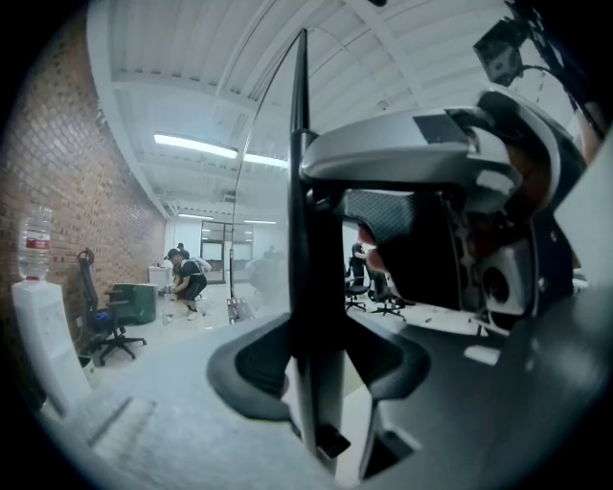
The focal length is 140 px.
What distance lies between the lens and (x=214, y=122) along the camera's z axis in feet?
4.00

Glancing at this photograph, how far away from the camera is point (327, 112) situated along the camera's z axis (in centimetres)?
128.0

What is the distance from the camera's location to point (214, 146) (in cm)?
123.6

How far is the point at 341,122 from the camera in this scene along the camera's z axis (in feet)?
4.67

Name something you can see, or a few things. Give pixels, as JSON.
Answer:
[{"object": "black bar", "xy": [301, 240]}]

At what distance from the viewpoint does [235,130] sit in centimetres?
141.2
